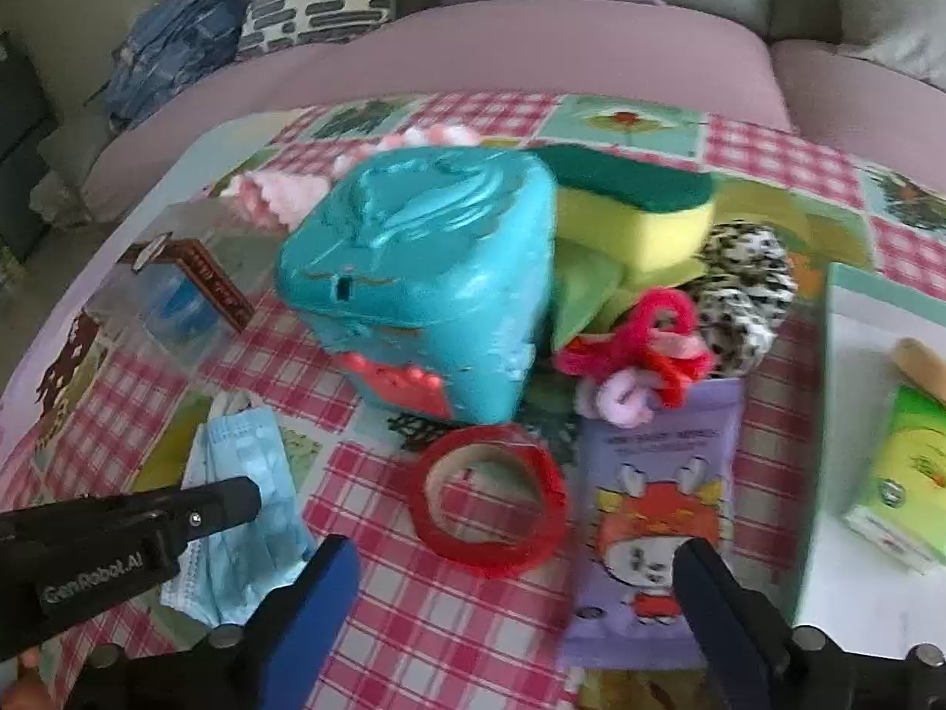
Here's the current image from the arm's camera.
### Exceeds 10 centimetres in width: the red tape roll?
No.

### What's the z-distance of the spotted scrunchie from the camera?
About 16.1 centimetres.

